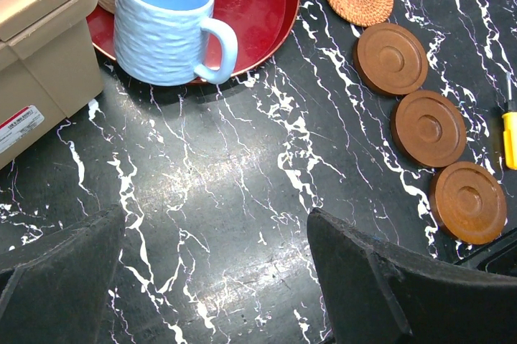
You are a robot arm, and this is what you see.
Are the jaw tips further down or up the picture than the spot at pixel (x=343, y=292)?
Up.

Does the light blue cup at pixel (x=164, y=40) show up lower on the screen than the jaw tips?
No.

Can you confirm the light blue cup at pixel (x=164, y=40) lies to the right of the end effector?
No

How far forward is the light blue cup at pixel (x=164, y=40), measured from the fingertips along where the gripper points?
Approximately 0.196m.

